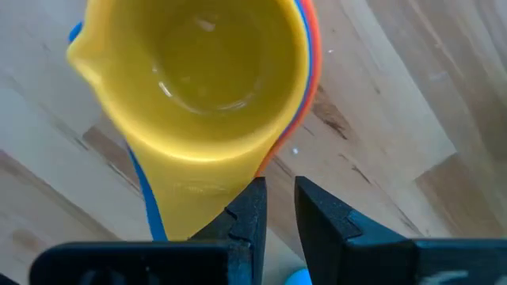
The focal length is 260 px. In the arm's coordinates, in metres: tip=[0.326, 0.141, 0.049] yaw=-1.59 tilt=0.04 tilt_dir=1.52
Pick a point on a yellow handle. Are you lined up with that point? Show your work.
Yellow handle: pixel (201, 201)
Spot straight below the gripper: (279, 141)
Gap right in the image: about -0.033 m
Gap up in the image: about -0.003 m
Image right, in the arm's axes = (cos(yaw), sin(yaw)) = (cos(-1.59), sin(-1.59)) = (-0.019, -1.000)
Image up, in the arm's axes = (-sin(yaw), cos(yaw)) = (1.000, -0.019)
Move = gap right * image right + gap up * image up = -0.033 * (-0.019, -1.000) + (-0.003) * (1.000, -0.019) = (-0.002, 0.033) m
Goal = tip + move = (0.326, 0.141) + (-0.002, 0.033) = (0.324, 0.174) m
Length of the move = sqrt((-0.002)^2 + 0.033^2) = 0.033 m
Lined up (within 0.02 m)? 0.033 >= 0.02, so no
